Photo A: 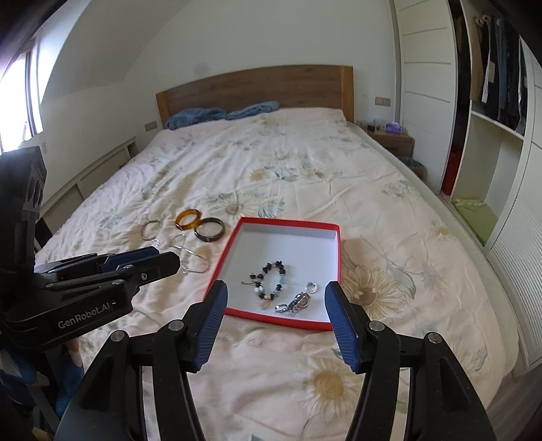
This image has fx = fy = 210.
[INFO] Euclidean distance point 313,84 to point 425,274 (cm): 178
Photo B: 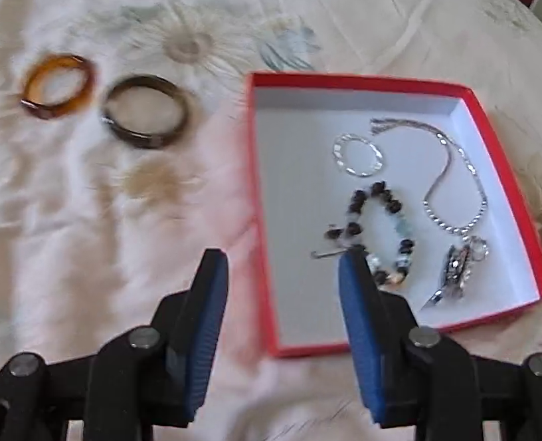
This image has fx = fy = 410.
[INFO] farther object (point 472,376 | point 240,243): point 240,243
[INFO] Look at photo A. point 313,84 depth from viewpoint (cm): 147
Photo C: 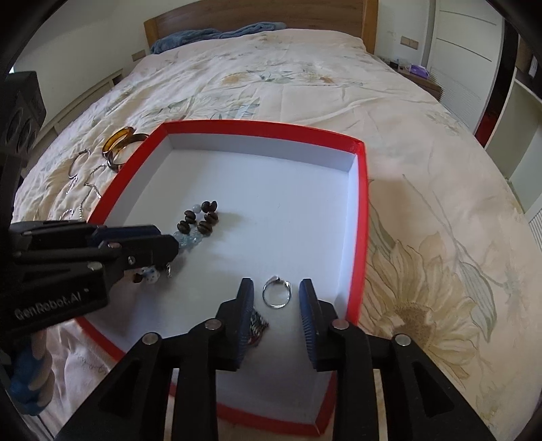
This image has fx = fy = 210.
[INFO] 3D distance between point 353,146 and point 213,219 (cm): 13
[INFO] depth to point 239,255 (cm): 15
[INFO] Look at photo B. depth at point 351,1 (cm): 43
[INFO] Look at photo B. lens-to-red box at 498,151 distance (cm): 30
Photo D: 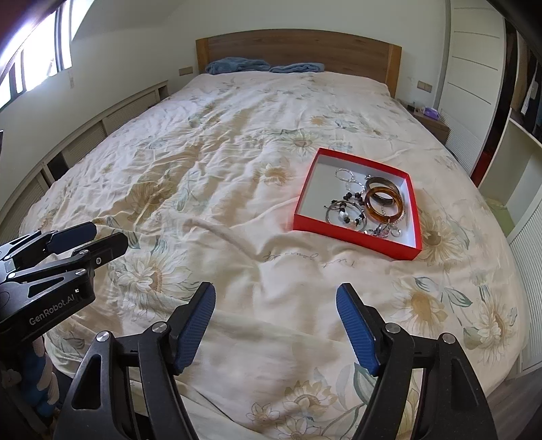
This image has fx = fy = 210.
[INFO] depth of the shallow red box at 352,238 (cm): 28
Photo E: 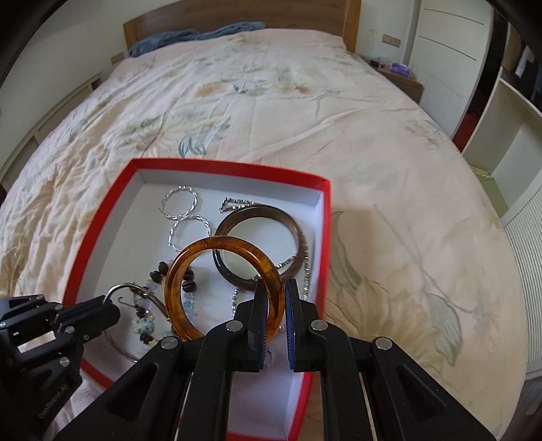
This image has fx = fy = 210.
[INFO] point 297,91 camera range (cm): 34
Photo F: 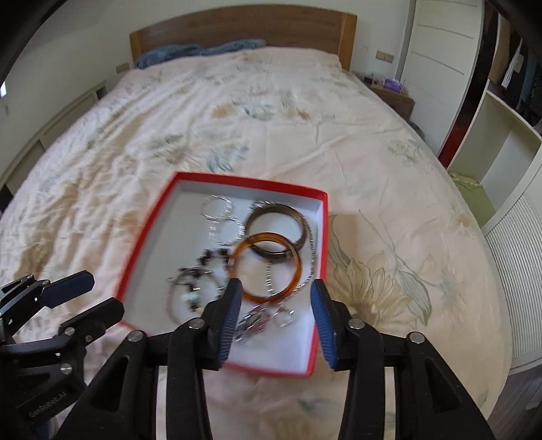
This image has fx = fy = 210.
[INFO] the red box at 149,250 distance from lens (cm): 22
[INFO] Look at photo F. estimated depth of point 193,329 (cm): 7
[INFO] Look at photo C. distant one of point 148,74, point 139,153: point 148,74
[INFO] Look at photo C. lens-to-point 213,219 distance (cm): 16
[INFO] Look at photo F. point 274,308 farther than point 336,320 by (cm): 12
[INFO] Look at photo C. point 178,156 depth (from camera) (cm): 20
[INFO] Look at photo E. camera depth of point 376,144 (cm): 23
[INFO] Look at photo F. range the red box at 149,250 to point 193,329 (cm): 19
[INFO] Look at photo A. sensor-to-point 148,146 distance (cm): 138
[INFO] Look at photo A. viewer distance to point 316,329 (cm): 28
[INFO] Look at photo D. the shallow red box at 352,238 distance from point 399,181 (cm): 22
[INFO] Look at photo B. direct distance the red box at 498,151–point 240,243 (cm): 22
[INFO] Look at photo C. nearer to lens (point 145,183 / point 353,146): point 353,146
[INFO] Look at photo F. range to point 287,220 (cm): 26
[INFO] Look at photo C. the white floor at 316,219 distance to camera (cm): 16
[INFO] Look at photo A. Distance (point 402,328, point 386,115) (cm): 209
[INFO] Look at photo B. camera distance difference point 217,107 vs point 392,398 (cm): 26
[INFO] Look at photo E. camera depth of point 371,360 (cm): 6
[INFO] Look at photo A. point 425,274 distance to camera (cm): 31
